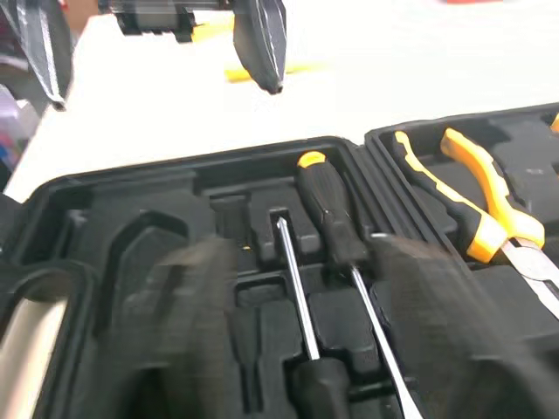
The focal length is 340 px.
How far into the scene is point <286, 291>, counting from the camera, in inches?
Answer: About 6.1 in from the camera.
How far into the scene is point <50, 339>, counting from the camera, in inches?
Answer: About 6.0 in from the camera.
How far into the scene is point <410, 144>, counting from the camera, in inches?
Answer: About 8.5 in from the camera.
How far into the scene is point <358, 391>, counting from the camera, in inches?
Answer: About 4.8 in from the camera.
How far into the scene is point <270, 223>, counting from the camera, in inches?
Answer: About 7.0 in from the camera.
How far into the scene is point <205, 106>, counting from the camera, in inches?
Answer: About 12.1 in from the camera.
